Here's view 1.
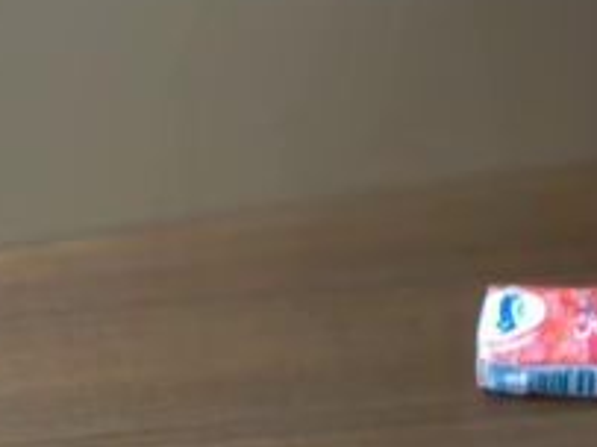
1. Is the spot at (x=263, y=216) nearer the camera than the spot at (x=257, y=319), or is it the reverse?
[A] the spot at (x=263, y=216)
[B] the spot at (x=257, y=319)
B
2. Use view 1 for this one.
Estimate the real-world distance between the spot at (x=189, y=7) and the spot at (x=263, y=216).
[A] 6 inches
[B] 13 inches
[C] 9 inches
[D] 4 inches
A
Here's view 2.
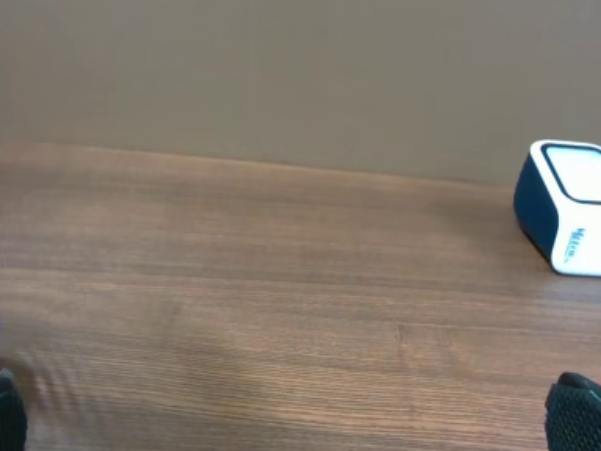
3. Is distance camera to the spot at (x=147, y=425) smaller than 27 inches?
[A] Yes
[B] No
A
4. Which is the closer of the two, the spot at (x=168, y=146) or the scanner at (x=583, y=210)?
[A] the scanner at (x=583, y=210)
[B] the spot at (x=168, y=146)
A
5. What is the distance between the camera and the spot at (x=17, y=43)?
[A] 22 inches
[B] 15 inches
A
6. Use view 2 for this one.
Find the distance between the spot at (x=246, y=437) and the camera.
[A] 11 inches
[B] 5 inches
A
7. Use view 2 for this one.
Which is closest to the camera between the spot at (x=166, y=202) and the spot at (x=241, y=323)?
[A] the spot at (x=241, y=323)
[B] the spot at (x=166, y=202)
A
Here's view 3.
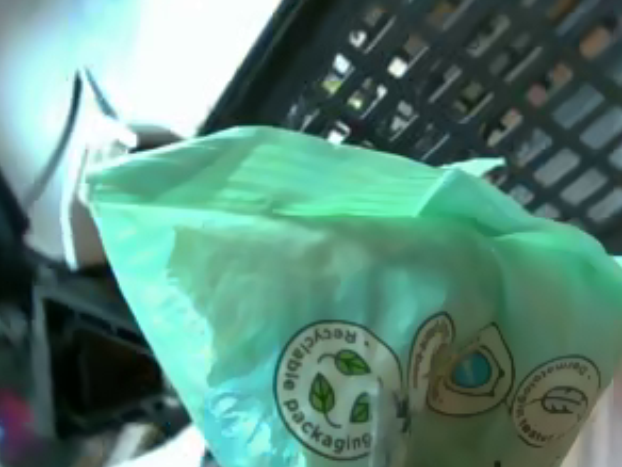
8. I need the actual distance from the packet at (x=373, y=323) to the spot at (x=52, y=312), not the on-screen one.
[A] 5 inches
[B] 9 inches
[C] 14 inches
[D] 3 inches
B
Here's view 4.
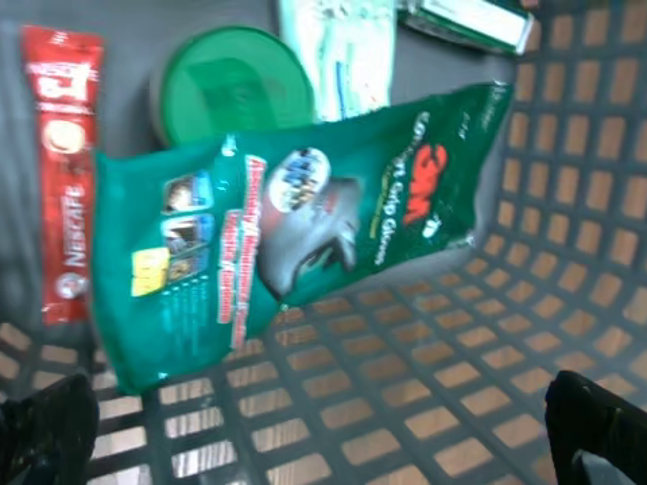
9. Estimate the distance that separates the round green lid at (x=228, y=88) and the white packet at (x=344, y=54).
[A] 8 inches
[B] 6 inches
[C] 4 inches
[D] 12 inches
C
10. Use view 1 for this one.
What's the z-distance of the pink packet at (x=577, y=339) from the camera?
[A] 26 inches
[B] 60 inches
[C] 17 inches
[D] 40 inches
C
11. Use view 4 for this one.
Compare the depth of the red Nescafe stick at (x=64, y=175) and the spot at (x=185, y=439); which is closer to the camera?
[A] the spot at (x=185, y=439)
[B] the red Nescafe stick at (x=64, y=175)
A
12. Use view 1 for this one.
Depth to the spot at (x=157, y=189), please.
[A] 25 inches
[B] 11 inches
A
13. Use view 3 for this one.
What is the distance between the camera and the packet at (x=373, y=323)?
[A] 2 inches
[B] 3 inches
B
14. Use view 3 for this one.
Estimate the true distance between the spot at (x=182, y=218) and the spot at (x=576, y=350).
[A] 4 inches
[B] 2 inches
B
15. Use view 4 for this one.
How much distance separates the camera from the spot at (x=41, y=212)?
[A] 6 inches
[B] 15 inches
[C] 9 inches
C
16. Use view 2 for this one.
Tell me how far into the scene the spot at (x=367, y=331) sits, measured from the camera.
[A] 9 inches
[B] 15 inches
B
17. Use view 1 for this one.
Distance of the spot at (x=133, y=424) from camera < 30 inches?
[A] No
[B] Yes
B
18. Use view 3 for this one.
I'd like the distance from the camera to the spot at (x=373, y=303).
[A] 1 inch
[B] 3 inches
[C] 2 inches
B
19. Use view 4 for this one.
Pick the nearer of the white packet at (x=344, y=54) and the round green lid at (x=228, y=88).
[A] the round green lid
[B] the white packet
A
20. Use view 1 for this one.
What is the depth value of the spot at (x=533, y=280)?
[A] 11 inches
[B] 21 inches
B
